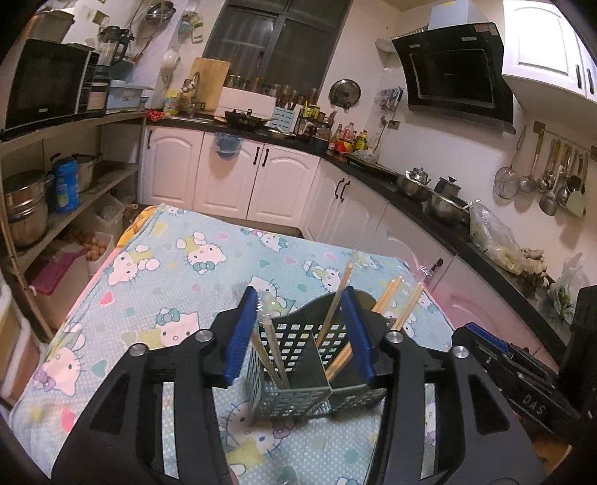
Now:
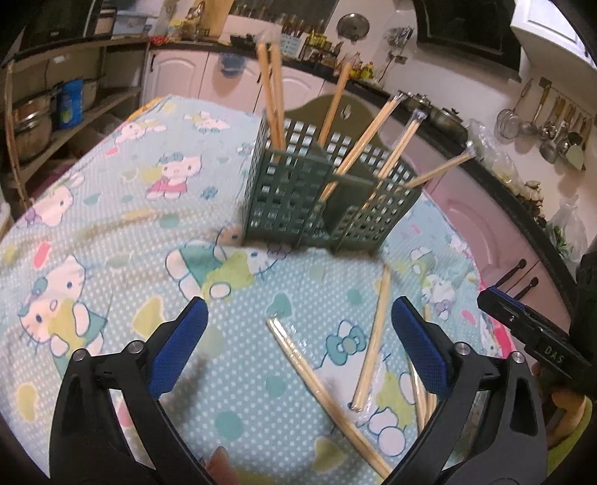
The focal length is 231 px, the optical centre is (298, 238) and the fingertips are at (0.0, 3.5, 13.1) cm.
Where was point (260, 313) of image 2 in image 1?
[271, 483]
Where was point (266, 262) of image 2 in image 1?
[273, 444]
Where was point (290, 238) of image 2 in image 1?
[293, 416]
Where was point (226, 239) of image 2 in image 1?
[235, 423]
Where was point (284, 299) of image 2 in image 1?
[290, 470]
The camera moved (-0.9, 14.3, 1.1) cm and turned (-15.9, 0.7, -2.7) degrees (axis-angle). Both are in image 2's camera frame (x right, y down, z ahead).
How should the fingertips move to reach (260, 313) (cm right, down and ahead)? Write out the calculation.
Match in image 1: (271, 483)
Lens distortion: too large to triangulate
Depth by eye ≈ 18.3 cm
Right of the camera ≈ -3.1 cm
Down from the camera ≈ 6.3 cm
From the fingertips = (right, down, depth) - fingertips = (-3.1, 6.3, 18.3) - (0.0, 3.5, 13.1) = (-3.1, 2.8, 5.2) cm
Between the fingers? no
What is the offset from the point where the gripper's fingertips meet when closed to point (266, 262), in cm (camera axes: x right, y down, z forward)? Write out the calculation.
Match in image 1: (273, 444)
Lens distortion: too large to triangulate
Depth by eye ≈ 22.1 cm
Right of the camera = (x - centre x) * depth / focal length = (266 - 298) * 22.1 / 231 = -3.1 cm
Down from the camera = (y - centre y) * depth / focal length = (262 - 238) * 22.1 / 231 = 2.3 cm
From the fingertips = (right, down, depth) - fingertips = (-3.1, 2.3, 22.1) - (0.0, 3.5, 13.1) = (-3.1, -1.2, 9.0) cm
Between the fingers? no
